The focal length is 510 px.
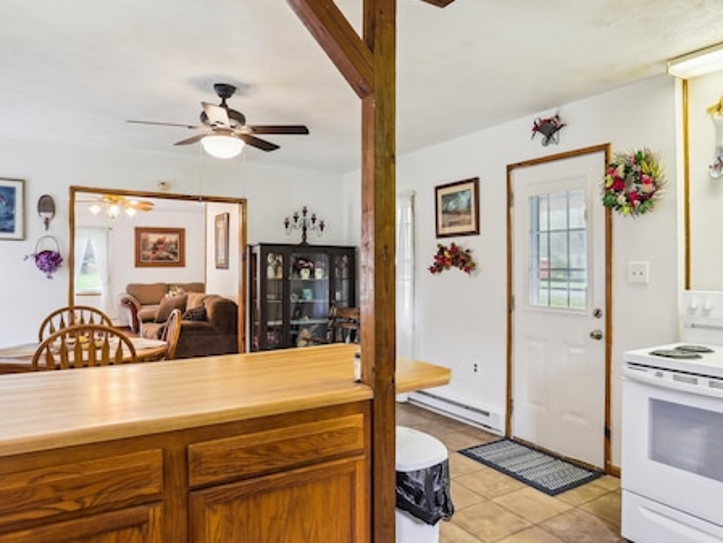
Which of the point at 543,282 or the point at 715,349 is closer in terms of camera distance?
the point at 715,349

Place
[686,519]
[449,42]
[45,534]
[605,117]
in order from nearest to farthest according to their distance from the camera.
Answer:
[45,534], [686,519], [449,42], [605,117]

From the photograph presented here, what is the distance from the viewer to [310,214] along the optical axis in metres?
5.74

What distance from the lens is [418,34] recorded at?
2.40m

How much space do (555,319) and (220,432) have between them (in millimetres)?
2604

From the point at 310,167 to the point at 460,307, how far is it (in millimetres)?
2423

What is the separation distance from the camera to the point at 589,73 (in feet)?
9.11

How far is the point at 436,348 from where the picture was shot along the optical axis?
4.52 metres

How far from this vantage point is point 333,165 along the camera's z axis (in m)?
5.50

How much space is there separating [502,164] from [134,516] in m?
3.29

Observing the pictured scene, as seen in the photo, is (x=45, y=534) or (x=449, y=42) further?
(x=449, y=42)

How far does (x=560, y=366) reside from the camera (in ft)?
10.9

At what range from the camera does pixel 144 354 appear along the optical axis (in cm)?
310

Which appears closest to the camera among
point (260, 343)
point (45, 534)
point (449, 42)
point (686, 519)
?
point (45, 534)

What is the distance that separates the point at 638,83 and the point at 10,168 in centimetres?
486

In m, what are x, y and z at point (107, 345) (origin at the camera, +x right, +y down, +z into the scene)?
(-1.32, 0.38, 2.75)

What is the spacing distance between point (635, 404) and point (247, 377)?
1.74 metres

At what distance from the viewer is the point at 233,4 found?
2.15 metres

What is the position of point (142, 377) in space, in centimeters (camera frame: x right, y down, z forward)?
(-76, 37, 183)

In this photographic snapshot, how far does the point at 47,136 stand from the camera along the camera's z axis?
4.47m

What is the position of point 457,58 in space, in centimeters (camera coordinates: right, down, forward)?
(52, -112, 266)

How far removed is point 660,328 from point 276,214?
394 cm
